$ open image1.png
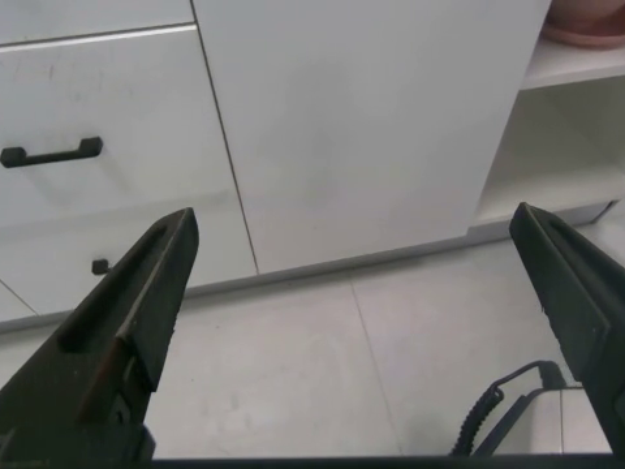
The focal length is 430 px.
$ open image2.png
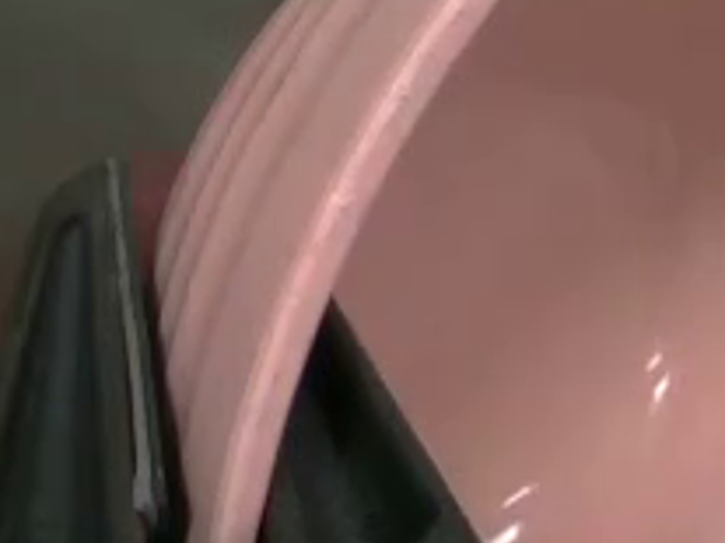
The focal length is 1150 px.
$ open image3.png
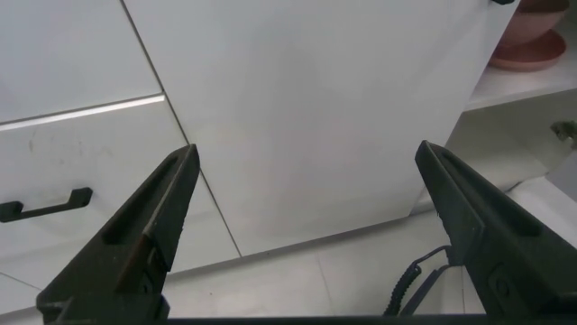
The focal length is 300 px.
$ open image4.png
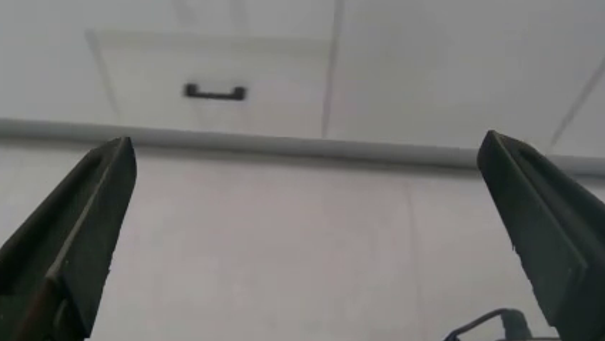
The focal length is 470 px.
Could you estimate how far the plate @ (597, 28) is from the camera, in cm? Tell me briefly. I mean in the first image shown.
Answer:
61.0 cm.
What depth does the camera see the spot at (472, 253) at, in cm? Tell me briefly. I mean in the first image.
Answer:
Maybe 86.9 cm.
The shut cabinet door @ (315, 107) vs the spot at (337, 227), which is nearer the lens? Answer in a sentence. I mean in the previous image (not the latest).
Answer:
The shut cabinet door @ (315, 107) is closer.
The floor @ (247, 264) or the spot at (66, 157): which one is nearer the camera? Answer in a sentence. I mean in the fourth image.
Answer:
The floor @ (247, 264) sits closer.
